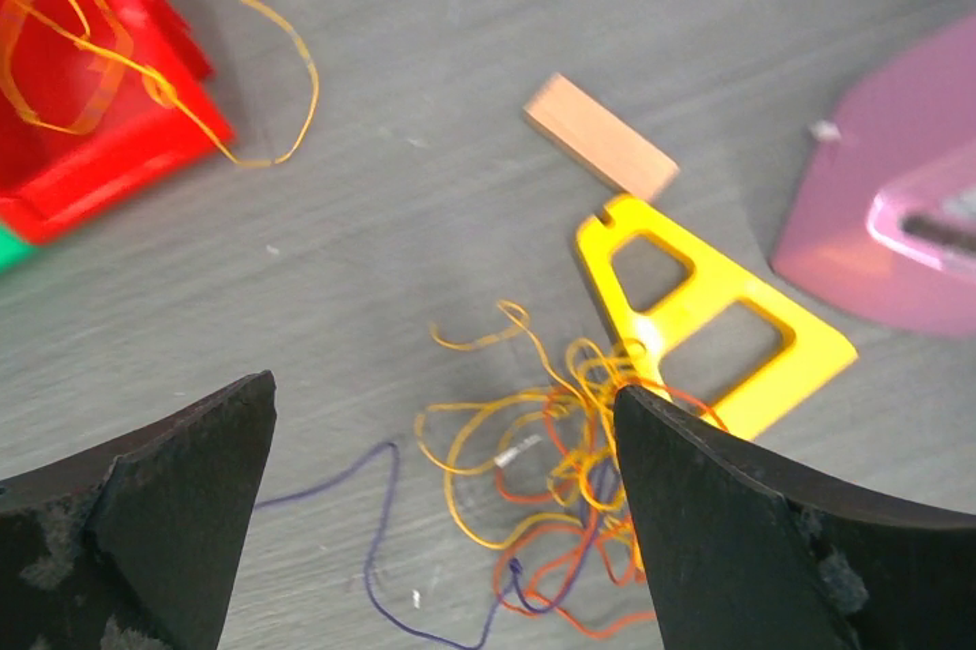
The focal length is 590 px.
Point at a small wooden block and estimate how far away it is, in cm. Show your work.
Location: (567, 116)
Endpoints: (538, 92), (662, 188)
Apparent size = √((662 − 538)² + (188 − 92)²) = 157 px
Real size ≈ 7.7 cm
Distance = focal length × real size ÷ apparent size = 590 × 7.7 ÷ 157 = 28.9 cm
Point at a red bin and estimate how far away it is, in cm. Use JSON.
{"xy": [47, 176], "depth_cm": 28.3}
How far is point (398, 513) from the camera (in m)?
0.30
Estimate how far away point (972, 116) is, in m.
0.19
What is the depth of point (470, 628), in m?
0.29
